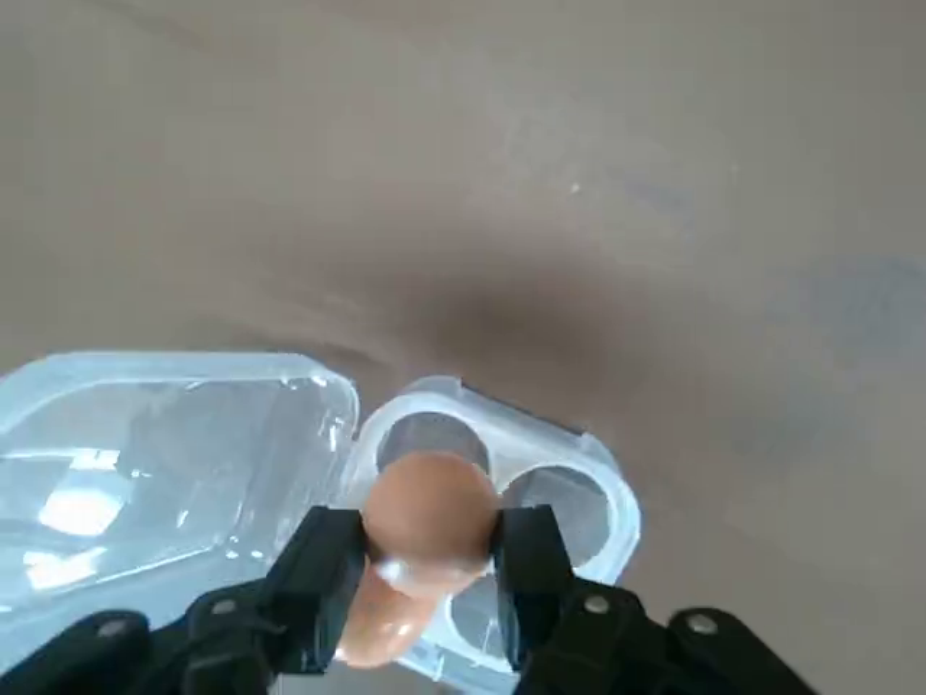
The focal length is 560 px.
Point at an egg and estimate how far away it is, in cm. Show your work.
Location: (428, 513)
Opposite edges: (412, 594), (442, 452)
Size in the image = √((442 − 412)² + (594 − 452)²) = 145 px
Real size ≈ 3.3 cm
Distance from the camera = focal length × real size ÷ size in the image = 560 × 3.3 ÷ 145 = 12.7 cm
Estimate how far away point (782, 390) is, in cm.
21.0
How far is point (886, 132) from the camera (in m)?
0.188
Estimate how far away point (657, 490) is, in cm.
22.4
